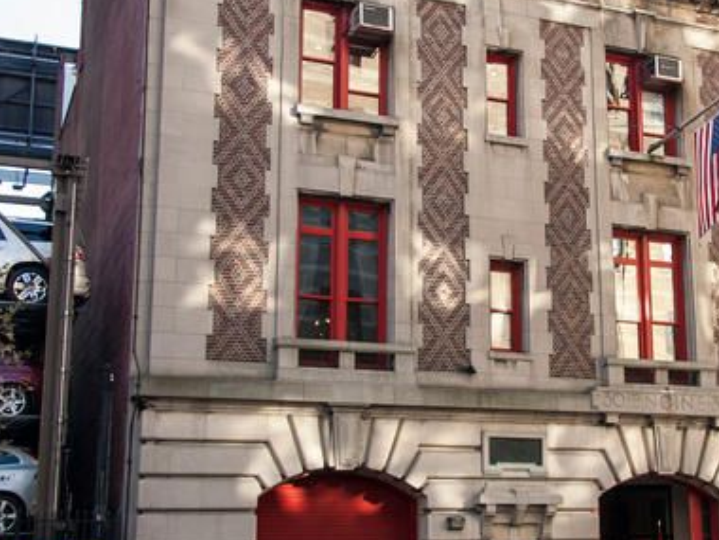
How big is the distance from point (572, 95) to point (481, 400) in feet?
21.8

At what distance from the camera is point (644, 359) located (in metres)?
23.8

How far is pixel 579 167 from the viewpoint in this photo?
79.7ft

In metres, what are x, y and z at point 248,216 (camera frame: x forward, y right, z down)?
(21.78, -1.87, -0.90)

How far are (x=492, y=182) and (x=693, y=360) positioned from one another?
5328mm

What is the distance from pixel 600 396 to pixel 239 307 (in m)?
6.87

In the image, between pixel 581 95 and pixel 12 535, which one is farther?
pixel 581 95

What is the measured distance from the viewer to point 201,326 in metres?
21.0

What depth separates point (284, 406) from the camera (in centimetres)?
2102

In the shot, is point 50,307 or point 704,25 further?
point 704,25

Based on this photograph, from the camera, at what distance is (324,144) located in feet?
74.3

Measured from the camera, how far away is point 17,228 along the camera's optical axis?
80.8 feet

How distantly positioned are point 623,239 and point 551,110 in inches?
116

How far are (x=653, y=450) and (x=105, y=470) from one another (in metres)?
10.1

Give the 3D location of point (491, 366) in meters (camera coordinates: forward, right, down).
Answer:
(22.63, 2.39, 1.76)

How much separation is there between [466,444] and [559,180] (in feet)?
18.2

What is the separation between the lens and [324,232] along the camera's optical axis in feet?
73.8

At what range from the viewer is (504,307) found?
23433mm

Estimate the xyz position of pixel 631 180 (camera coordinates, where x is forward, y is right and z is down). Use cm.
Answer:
(2472, 544, -179)

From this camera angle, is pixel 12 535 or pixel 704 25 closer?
pixel 12 535

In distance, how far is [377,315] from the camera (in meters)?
22.5
